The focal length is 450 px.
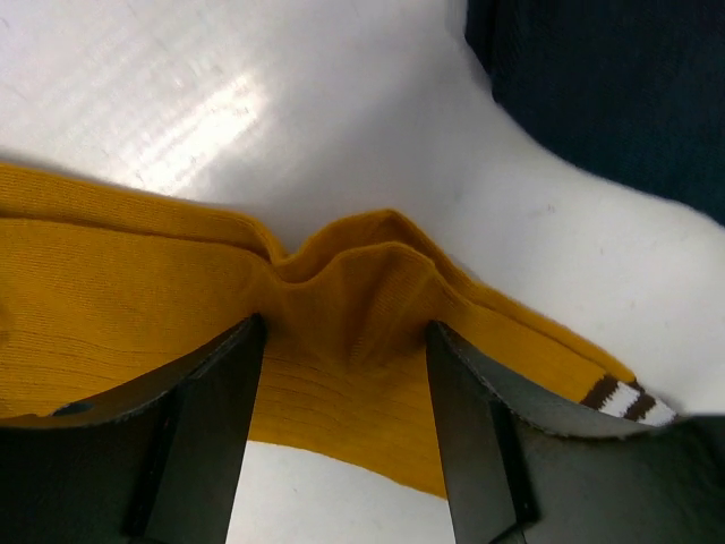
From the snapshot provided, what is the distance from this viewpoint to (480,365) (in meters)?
0.10

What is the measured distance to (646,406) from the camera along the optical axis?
0.18 metres

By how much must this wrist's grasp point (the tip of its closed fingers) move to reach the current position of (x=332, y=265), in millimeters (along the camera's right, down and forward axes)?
(-4, -21, 1)

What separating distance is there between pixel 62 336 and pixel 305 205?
0.10 metres

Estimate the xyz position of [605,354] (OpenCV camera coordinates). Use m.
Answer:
(0.094, 0.030, 0.169)

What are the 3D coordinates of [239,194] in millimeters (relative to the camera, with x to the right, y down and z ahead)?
(-37, -25, 136)

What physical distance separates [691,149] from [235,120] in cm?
14.1

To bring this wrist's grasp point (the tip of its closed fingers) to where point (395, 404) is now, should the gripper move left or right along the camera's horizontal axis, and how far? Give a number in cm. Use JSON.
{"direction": "right", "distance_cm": 2.0}

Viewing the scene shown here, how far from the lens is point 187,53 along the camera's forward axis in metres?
0.12

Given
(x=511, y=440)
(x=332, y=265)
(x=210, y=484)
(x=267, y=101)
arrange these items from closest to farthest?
(x=511, y=440), (x=210, y=484), (x=267, y=101), (x=332, y=265)

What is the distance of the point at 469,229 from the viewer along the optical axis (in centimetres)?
14.9

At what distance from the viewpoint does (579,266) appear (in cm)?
15.8

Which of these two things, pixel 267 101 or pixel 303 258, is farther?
pixel 303 258

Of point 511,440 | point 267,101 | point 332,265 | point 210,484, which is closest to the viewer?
point 511,440

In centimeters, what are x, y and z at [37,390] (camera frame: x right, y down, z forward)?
(-12.0, 4.3, 16.2)

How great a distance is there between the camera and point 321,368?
175 millimetres

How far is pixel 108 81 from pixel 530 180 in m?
0.13

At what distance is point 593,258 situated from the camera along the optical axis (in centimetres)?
15.8

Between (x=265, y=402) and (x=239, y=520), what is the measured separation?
5.4 cm

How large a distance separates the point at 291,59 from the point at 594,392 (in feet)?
0.53

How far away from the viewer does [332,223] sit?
13.8 centimetres

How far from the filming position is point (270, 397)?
17.8 centimetres

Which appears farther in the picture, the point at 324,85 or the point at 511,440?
the point at 324,85

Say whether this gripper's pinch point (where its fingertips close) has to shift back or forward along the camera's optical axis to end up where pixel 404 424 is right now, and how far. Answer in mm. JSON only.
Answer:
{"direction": "forward", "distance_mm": 38}

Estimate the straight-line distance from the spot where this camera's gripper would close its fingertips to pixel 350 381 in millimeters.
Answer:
38

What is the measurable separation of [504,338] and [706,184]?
8.1cm

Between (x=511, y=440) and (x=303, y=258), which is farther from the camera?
(x=303, y=258)
